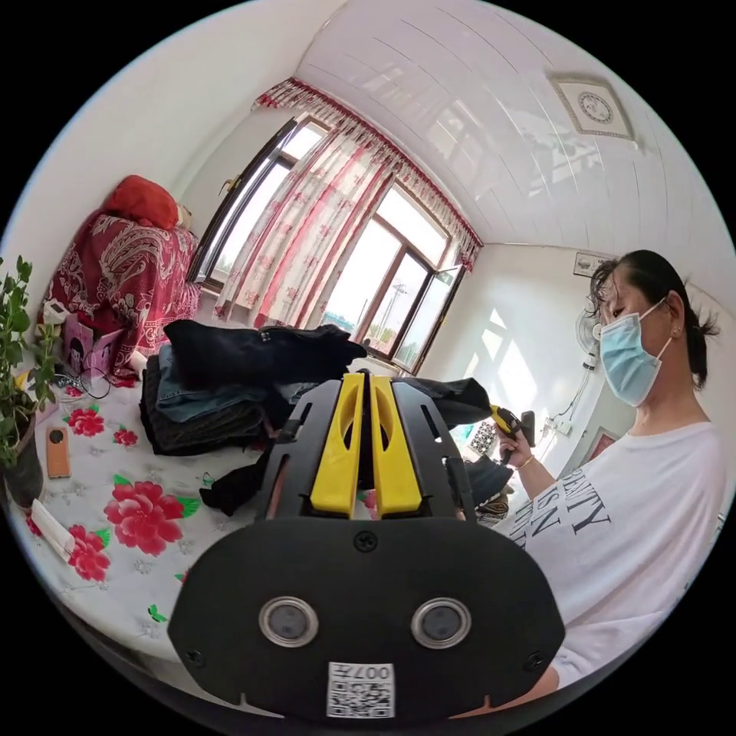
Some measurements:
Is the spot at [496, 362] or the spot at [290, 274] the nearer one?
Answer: spot at [290, 274]
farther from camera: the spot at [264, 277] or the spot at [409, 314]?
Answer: spot at [409, 314]
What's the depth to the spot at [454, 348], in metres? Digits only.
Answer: 3.05
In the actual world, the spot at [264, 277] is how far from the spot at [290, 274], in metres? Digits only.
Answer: 0.25
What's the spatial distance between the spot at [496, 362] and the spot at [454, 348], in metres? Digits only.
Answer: 0.68
